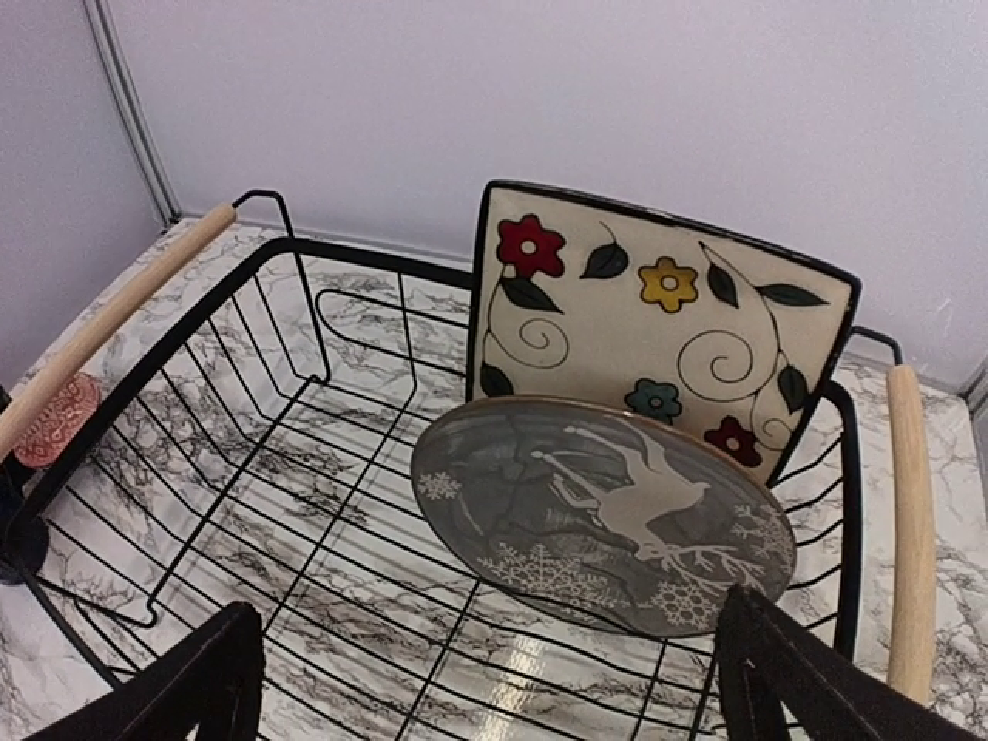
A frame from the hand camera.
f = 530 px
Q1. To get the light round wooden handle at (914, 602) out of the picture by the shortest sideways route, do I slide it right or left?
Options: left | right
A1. right

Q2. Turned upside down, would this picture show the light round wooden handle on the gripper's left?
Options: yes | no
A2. yes

